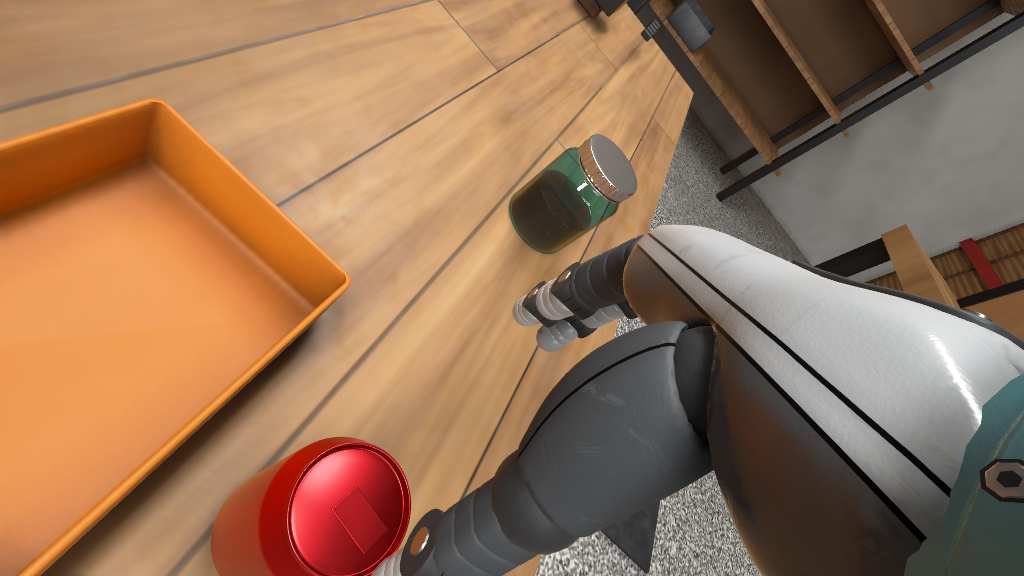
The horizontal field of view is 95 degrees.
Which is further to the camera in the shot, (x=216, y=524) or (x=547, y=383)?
(x=547, y=383)

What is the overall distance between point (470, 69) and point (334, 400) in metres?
0.50

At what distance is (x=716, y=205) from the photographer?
12.830ft

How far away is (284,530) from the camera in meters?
0.18

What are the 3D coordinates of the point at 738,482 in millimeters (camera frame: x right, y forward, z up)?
(32, 66, -27)

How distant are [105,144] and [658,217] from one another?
301.1 cm

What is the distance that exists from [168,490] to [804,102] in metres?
4.75

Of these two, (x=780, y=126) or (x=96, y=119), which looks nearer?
(x=96, y=119)

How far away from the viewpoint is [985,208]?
431.3 cm

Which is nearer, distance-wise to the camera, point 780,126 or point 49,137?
point 49,137

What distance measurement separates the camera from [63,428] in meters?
0.24

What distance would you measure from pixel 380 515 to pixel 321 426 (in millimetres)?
134

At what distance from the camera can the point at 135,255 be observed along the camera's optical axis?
291 millimetres

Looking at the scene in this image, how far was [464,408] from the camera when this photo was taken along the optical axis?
1.324ft

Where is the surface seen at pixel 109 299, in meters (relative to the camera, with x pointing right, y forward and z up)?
(-0.234, 0.273, -0.007)

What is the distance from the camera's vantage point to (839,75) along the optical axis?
12.091 ft

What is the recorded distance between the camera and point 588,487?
87mm

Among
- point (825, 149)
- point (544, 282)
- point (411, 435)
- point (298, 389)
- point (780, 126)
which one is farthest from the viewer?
point (825, 149)

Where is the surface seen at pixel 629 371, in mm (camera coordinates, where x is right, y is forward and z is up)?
(21, 84, -15)

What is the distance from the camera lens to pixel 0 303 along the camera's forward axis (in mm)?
242

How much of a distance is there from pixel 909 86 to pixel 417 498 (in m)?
4.15

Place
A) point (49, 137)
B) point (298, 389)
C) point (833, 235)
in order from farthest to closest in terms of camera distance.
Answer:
point (833, 235)
point (298, 389)
point (49, 137)

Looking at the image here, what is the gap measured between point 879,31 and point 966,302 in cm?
246.7
